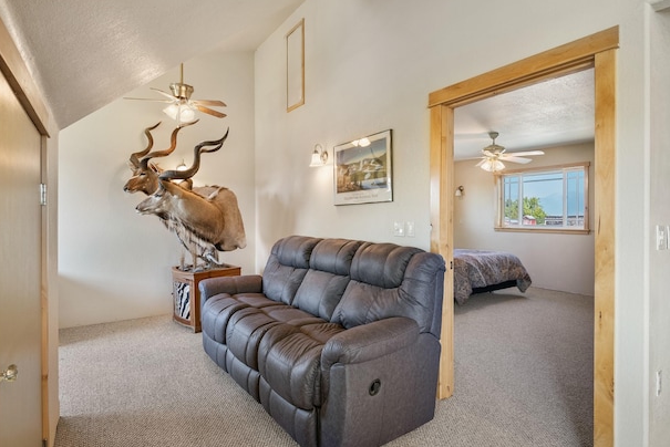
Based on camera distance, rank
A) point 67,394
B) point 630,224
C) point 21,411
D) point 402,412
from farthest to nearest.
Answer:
1. point 67,394
2. point 402,412
3. point 630,224
4. point 21,411

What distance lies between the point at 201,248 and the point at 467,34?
3.40 metres

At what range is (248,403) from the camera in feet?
8.24

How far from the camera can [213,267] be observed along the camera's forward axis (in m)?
4.26

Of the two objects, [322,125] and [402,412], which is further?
[322,125]

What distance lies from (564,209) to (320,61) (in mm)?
5155

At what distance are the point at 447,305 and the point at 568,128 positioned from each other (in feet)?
13.9

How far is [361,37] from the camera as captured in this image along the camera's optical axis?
10.8ft

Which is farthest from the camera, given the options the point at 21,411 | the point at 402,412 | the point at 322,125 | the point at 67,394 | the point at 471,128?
the point at 471,128

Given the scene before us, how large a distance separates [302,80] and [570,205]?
517cm

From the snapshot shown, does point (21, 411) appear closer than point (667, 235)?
Yes

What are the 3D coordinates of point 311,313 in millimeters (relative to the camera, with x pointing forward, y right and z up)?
(2962, -191, -741)

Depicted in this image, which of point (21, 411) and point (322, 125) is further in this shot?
point (322, 125)

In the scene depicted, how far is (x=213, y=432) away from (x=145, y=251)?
313 centimetres

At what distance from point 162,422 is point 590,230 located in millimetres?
6482

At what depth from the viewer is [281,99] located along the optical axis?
4704mm

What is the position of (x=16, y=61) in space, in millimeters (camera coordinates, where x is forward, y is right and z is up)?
(1085, -955, 486)

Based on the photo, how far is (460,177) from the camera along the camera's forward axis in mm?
8024

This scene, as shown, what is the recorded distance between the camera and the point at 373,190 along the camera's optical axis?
3.16 metres

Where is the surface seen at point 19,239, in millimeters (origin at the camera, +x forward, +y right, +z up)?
(1254, -1095, -56)

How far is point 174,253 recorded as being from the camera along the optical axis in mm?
4826

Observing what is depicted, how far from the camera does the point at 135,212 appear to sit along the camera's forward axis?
455cm

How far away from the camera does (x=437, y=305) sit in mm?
2305
